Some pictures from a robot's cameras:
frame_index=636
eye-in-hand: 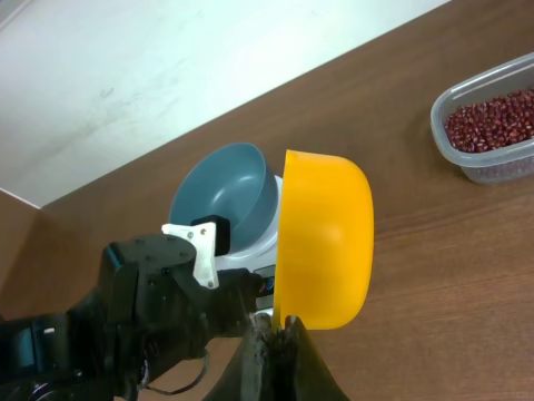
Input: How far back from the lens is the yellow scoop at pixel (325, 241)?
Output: 10.0cm
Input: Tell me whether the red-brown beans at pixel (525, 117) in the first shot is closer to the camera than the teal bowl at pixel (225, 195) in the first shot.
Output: Yes
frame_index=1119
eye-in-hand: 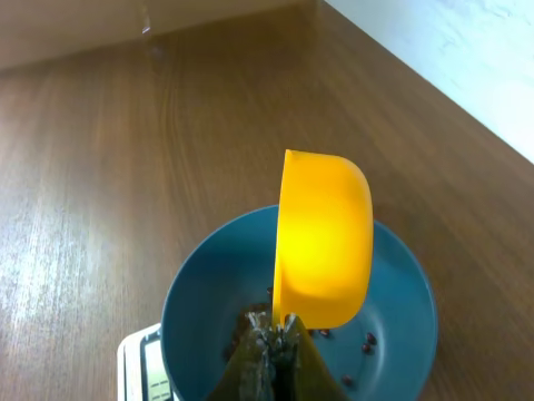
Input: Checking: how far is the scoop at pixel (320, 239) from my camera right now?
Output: 10.9cm
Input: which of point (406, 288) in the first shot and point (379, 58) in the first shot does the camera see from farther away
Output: Point (379, 58) in the first shot
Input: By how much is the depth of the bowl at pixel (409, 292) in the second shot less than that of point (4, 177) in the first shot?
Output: 77.9cm
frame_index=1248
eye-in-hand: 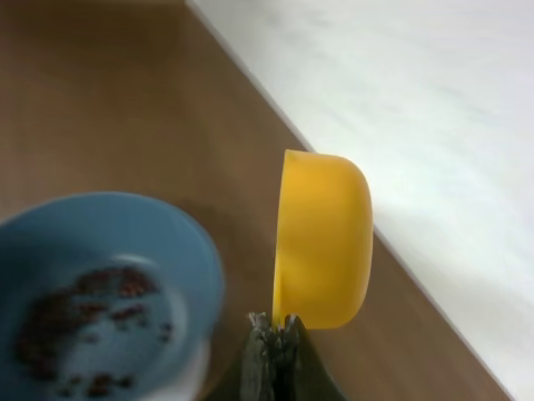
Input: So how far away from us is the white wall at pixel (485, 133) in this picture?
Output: 32.9cm
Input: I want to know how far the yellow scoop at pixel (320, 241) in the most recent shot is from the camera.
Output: 10.8cm
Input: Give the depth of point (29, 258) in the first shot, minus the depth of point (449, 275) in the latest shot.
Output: 56.9cm
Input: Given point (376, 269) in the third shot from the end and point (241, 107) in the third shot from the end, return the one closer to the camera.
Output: Point (376, 269) in the third shot from the end
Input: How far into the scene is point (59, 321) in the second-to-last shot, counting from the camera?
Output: 35.6cm
